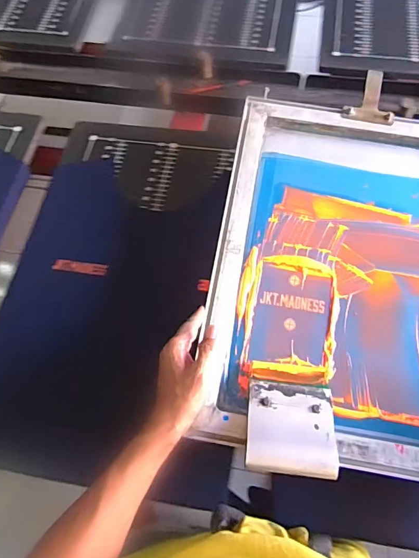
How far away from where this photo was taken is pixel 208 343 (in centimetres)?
48.7

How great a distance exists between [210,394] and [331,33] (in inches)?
29.96

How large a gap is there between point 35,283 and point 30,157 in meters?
0.268

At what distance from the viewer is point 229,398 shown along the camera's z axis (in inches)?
21.02

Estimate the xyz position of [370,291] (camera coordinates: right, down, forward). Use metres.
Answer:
(0.227, 0.016, 0.571)

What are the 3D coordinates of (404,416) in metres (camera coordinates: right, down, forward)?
(0.245, 0.169, 0.522)

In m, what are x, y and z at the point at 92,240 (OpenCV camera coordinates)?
(-0.194, -0.068, 0.700)

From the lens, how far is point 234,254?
570mm

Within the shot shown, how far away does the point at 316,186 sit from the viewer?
620 millimetres

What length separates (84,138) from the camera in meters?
0.778

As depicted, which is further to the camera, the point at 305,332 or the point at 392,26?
the point at 392,26

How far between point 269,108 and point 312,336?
1.194 ft

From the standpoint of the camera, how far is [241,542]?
0.415 meters

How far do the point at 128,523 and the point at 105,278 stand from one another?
355mm

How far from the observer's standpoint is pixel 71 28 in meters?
0.884

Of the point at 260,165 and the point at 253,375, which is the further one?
the point at 260,165

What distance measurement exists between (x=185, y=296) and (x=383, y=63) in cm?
59.7

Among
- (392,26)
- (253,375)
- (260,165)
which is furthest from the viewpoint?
(392,26)

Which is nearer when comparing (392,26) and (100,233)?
(100,233)

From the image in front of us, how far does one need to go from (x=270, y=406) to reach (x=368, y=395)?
0.133 meters

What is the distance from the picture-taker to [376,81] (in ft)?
2.024

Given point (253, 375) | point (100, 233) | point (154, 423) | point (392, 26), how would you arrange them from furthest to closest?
point (392, 26), point (100, 233), point (253, 375), point (154, 423)

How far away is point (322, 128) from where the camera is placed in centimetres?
63.3
